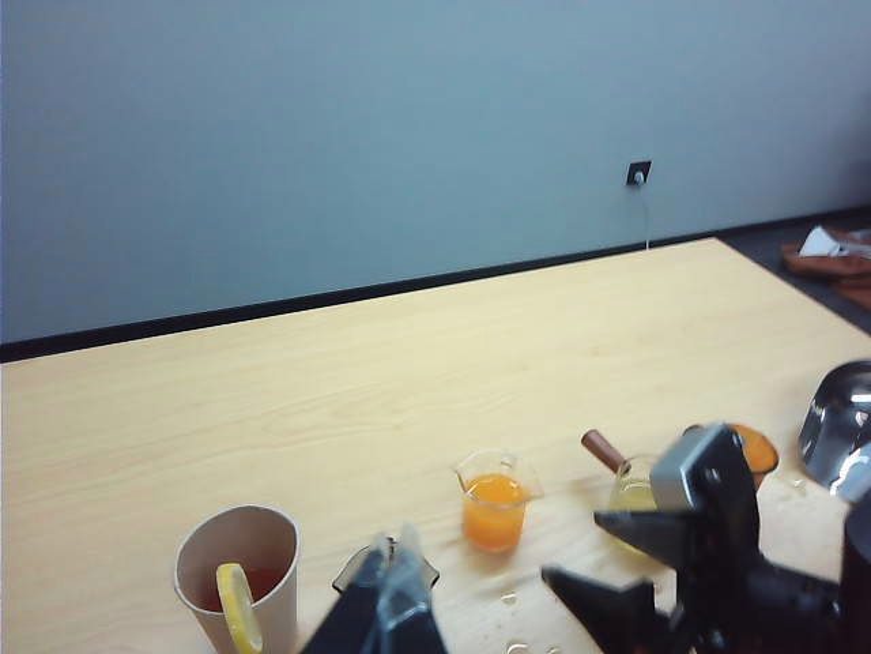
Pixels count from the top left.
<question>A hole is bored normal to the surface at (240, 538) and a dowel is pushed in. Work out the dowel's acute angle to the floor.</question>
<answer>Approximately 9°.</answer>
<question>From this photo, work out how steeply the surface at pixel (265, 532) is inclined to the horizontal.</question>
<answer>Approximately 80°.</answer>
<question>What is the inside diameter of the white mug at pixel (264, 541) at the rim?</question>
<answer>Approximately 7 cm.</answer>
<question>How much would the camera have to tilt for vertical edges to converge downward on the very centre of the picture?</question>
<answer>Approximately 55°.</answer>
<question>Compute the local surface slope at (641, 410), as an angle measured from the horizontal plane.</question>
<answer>Approximately 0°.</answer>
